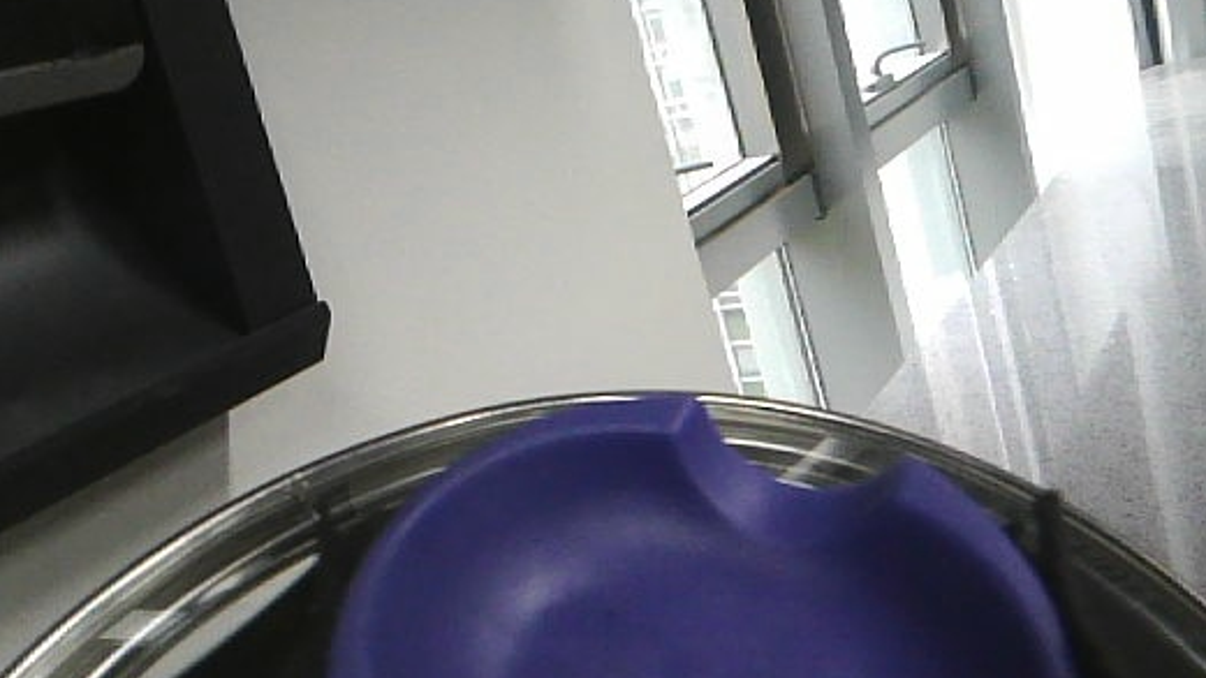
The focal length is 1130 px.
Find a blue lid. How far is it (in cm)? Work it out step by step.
Position in the image: (626, 651)
Edge pixels: (339, 634), (1061, 634)
Apparent size = 1061 - 339 = 722 px
Real size ≈ 5.2 cm
Distance from the camera = focal length · real size / apparent size = 1130 · 5.2 / 722 = 8.1 cm
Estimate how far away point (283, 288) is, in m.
0.43
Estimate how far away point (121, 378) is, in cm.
38.8
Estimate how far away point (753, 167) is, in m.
1.62
